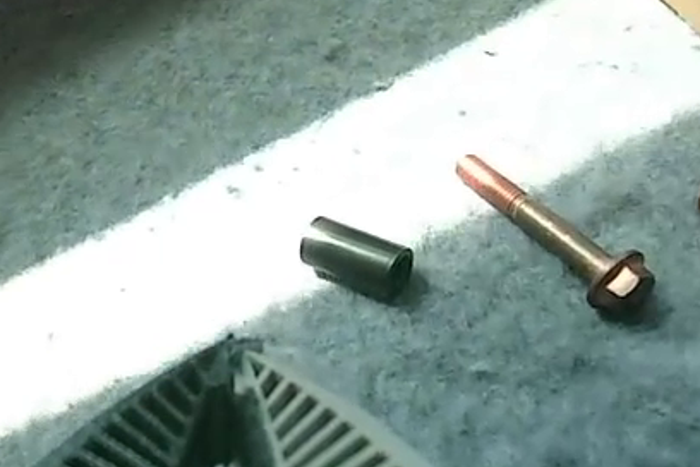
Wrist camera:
Q1. What would a ruler say the loose sleeve at [356, 256] is, lengthwise?
A1. Roughly 3.8 cm

Q2. Do you know how wide the loose sleeve at [356, 256] is?
A2. Roughly 1.8 cm

Q3. From where this photo was taken, how far away is the loose sleeve at [356, 256]?
A3. Roughly 24.9 cm

